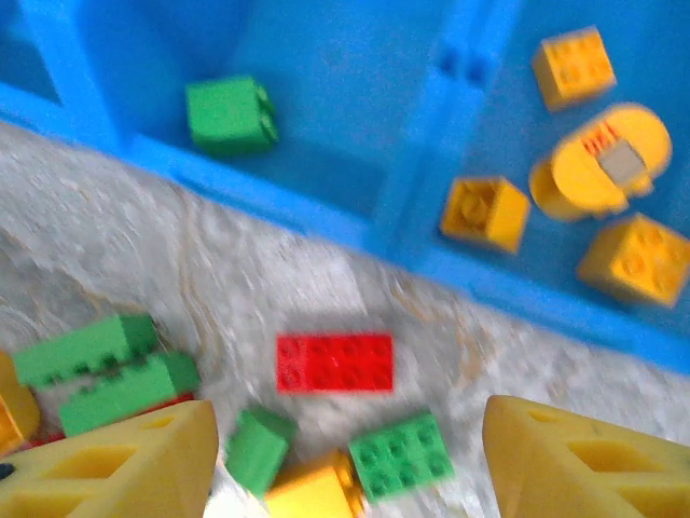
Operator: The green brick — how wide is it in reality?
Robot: Something like 5 centimeters.
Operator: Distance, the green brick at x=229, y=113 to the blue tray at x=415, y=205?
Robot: Estimated: 13 centimeters.
